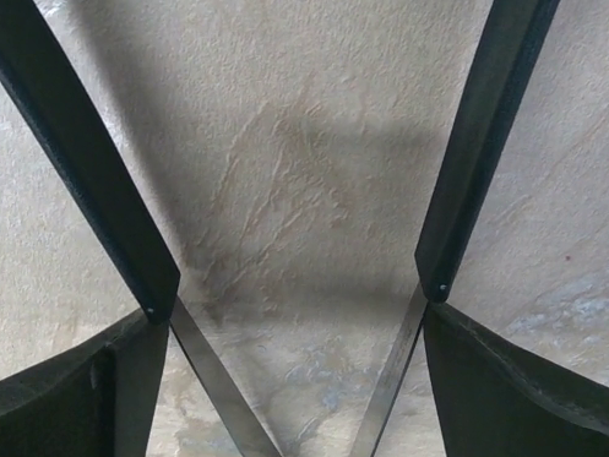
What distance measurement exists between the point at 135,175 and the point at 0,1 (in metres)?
0.048

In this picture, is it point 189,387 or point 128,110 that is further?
point 189,387

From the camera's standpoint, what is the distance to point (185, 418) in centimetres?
17.1

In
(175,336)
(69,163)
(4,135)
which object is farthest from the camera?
(175,336)

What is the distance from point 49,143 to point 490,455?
101 millimetres

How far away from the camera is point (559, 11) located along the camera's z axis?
0.371 feet

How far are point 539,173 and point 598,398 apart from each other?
6.5 centimetres

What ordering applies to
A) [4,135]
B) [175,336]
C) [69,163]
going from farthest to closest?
1. [175,336]
2. [4,135]
3. [69,163]

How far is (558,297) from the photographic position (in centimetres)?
14.8

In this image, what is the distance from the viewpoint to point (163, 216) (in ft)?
0.447

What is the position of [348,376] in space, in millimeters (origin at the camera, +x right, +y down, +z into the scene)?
(14, 46, 162)

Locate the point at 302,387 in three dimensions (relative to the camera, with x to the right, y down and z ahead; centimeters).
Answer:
(-0.1, 5.0, 16.5)

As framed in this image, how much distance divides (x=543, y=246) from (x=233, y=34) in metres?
0.094

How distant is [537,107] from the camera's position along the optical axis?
12.3 cm

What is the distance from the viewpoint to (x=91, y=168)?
0.109 m

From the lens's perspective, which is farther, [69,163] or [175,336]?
[175,336]

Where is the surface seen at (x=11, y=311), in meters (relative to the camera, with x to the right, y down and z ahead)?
(-0.084, 0.024, 0.151)

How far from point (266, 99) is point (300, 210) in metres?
0.029

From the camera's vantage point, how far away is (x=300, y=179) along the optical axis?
13.1 cm

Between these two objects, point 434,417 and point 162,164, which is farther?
point 434,417

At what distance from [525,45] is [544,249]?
5.9cm

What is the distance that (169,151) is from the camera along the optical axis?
0.419ft

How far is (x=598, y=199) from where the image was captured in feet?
0.438
